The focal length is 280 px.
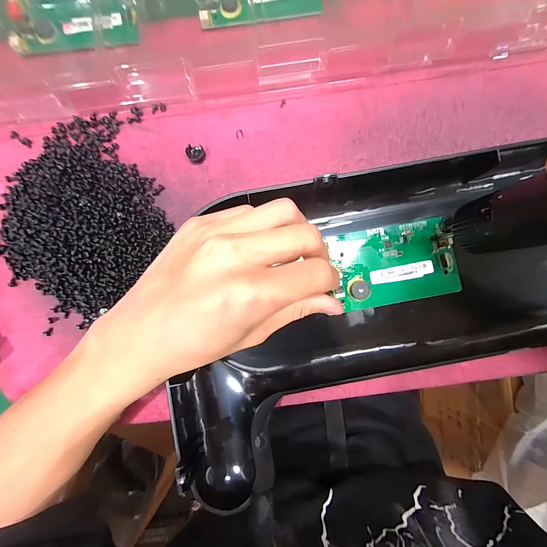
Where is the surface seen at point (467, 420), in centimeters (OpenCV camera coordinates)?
(38.2, 29.0, 55.9)

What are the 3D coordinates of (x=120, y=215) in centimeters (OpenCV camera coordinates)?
(-12.0, -4.6, 22.2)

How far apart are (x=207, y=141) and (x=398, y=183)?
0.174 metres

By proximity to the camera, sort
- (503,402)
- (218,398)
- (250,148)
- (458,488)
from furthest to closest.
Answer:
(503,402)
(458,488)
(250,148)
(218,398)

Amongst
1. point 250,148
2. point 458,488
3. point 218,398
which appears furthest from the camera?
point 458,488

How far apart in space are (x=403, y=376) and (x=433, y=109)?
224 mm

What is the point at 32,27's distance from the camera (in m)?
0.235

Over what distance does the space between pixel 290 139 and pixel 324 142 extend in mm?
28

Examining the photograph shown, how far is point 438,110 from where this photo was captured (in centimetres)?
24.2

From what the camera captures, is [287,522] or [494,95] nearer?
[494,95]

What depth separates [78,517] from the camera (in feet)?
0.809

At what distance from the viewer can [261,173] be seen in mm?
236

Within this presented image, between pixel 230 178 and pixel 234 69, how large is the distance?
0.095 metres

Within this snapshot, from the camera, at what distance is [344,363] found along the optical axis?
0.724 feet

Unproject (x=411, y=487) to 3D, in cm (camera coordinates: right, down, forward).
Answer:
(14.0, 21.8, 28.8)

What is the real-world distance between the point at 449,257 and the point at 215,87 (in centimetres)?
23.7

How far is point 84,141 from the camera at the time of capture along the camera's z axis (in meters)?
0.233

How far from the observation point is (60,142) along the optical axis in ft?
0.760

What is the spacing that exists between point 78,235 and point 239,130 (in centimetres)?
15.1

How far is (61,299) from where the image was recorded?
0.739 feet

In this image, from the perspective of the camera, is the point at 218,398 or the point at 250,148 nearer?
the point at 218,398

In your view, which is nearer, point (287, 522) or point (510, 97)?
point (510, 97)

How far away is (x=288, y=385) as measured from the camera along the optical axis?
222mm
